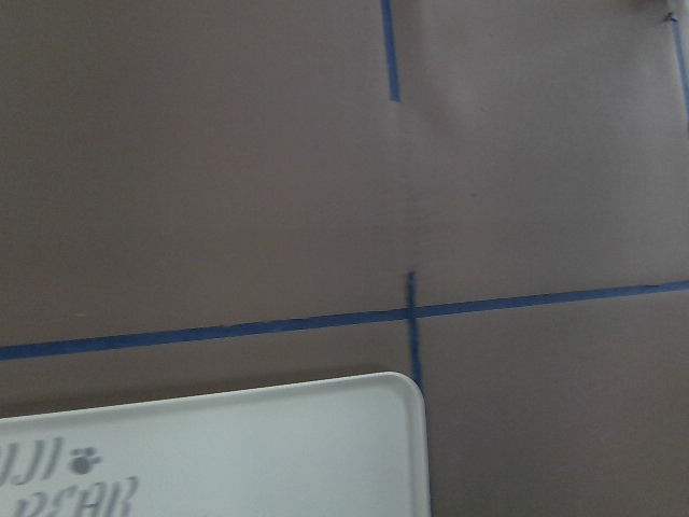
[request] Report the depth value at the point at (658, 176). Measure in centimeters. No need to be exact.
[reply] about 58 centimeters
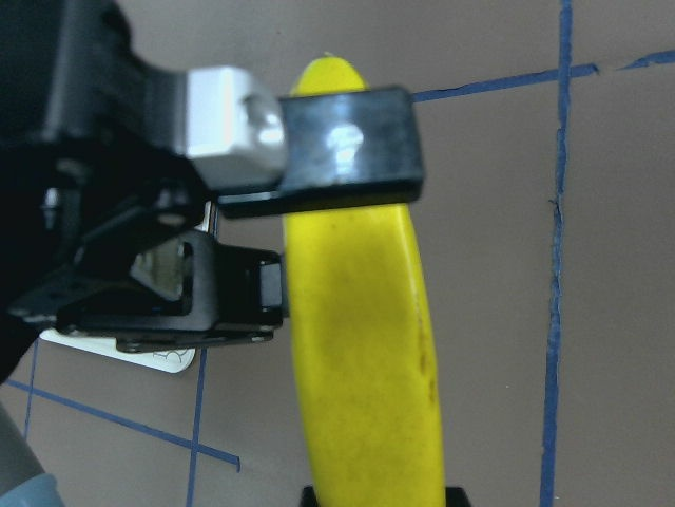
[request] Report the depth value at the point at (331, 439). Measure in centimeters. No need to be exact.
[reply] about 13 centimeters
